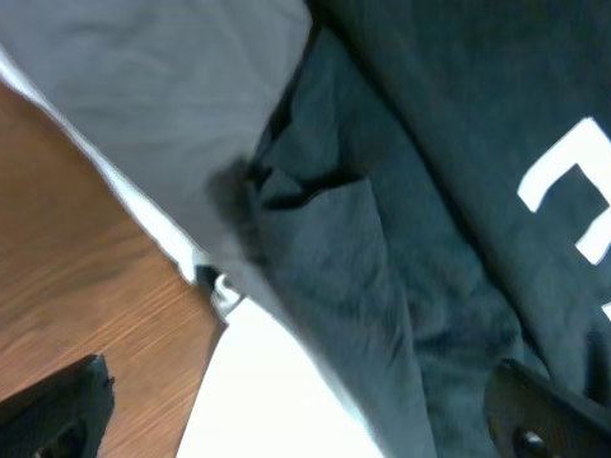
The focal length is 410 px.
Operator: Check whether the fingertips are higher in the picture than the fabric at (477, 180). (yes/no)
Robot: No.
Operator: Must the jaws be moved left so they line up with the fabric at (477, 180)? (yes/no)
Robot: No
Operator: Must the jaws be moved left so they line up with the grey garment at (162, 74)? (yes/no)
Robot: Yes
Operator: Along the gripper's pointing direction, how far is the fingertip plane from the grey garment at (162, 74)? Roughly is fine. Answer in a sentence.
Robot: The fingertips would draw level with the grey garment at (162, 74) after a forward move of 4 inches.
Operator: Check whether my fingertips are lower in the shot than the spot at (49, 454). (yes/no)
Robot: No.
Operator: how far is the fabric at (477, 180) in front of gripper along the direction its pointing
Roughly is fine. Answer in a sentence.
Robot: Along where the gripper points, the separation between its tips and the fabric at (477, 180) is 4 inches.
